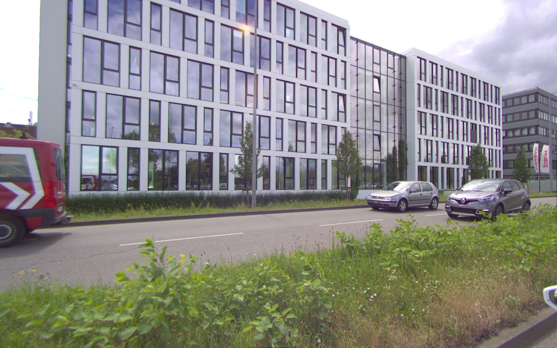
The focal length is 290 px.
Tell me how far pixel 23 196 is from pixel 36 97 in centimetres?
2178

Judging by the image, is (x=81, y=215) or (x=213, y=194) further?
(x=213, y=194)

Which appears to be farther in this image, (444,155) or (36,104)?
(444,155)

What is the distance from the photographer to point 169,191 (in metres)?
21.0

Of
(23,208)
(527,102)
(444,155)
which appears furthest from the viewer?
(527,102)

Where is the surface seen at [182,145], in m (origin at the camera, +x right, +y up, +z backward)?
(-7.58, 2.29, -22.18)

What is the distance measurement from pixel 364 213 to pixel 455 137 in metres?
39.8

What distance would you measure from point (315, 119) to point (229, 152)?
9.84 meters

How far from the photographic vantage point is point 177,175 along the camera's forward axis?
2200 centimetres

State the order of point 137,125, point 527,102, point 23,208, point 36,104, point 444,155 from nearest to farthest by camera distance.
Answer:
point 23,208 < point 137,125 < point 36,104 < point 444,155 < point 527,102

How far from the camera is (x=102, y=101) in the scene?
19503 mm

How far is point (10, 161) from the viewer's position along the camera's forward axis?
6239 millimetres

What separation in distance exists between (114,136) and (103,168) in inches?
89.5

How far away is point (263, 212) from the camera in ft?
39.0

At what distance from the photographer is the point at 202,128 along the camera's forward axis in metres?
23.2

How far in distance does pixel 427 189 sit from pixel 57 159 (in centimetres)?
1491

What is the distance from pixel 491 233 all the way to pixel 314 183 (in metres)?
23.6

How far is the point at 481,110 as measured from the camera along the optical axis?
156 feet

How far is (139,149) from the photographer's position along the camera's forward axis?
67.5 ft

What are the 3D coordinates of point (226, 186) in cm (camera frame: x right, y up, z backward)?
(-455, -81, -2406)

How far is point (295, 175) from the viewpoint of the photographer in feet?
90.9

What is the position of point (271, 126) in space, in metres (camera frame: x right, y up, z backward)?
(-0.88, 4.45, -26.32)

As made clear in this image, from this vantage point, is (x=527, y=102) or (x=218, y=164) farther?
(x=527, y=102)
